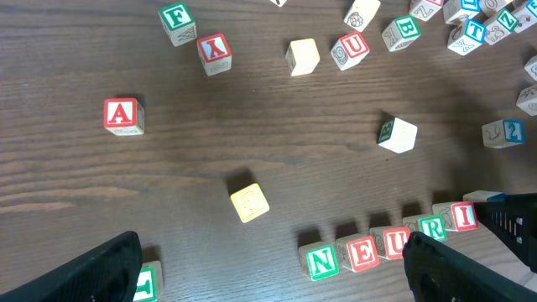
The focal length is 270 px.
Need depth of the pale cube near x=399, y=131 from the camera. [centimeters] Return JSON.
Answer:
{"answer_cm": 31}
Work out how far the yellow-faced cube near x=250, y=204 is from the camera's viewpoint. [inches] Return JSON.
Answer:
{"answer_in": 11}
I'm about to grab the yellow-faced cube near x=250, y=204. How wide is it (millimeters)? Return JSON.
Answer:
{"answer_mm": 30}
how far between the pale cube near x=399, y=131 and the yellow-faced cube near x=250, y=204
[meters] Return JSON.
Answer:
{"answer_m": 0.19}
